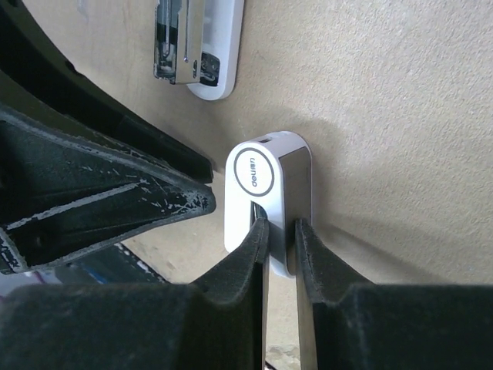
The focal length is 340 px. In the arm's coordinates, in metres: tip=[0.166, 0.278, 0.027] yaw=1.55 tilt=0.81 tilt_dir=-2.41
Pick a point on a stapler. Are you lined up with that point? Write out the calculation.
Stapler: at (197, 23)
Going straight down, the gripper lands at: (306, 211)
Error right in the image ≈ -0.039 m
Error up in the image ≈ 0.083 m
Image right, in the arm's axes = (cos(yaw), sin(yaw)) = (cos(1.55), sin(1.55)) = (0.021, 1.000)
Image up, in the arm's axes = (-sin(yaw), cos(yaw)) = (-1.000, 0.021)
Move = error right * image right + error up * image up = -0.039 * (0.021, 1.000) + 0.083 * (-1.000, 0.021) = (-0.084, -0.037) m
Target = tip + move = (0.166, 0.278) + (-0.084, -0.037) = (0.082, 0.241) m
Distance to move = sqrt((-0.084)^2 + (-0.037)^2) = 0.092 m
Lined up (within 0.02 m)? 0.092 >= 0.02, so no
